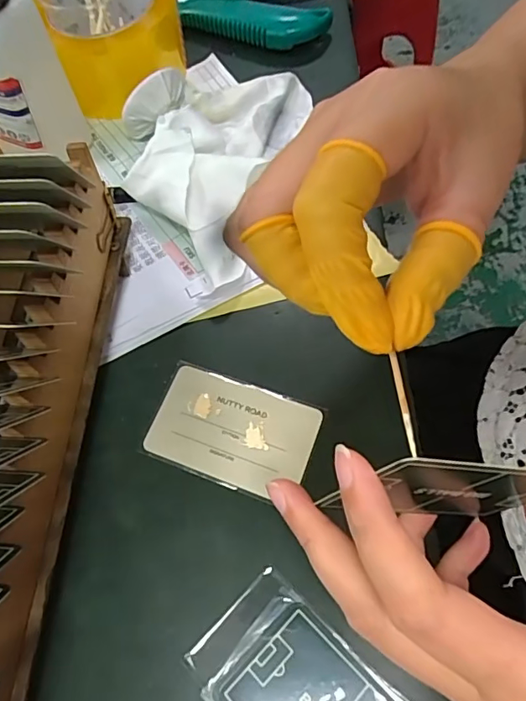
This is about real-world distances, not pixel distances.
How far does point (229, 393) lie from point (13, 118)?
0.221 metres

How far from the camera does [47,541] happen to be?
21.9 centimetres

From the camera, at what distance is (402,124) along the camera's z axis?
15.1cm

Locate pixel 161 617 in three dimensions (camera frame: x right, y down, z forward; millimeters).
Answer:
(-48, 124, 223)

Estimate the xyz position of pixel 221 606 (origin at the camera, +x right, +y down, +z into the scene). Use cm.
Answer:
(-2.0, 11.9, 22.6)

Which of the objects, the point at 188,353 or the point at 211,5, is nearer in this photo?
the point at 188,353

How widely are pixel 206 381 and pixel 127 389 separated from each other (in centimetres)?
4.6

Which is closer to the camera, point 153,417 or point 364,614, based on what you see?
point 364,614

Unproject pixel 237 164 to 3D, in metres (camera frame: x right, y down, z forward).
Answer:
(-0.017, -0.113, 0.307)

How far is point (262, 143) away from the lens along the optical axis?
356mm

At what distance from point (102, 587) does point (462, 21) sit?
5.945 feet

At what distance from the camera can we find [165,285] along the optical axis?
31.0cm

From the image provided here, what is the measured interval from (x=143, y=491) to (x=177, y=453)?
2.6 centimetres

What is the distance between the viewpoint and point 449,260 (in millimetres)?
159

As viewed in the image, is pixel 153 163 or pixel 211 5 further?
pixel 211 5

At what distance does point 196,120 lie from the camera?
0.327 m

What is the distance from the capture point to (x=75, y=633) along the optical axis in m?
0.216

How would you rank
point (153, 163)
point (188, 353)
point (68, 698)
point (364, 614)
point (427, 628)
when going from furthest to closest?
point (153, 163) → point (188, 353) → point (68, 698) → point (364, 614) → point (427, 628)

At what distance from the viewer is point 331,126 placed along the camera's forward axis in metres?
0.160

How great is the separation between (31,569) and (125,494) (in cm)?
5.6

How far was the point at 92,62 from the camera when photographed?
352mm

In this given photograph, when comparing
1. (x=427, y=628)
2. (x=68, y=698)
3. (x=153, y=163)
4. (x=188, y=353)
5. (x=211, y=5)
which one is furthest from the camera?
(x=211, y=5)
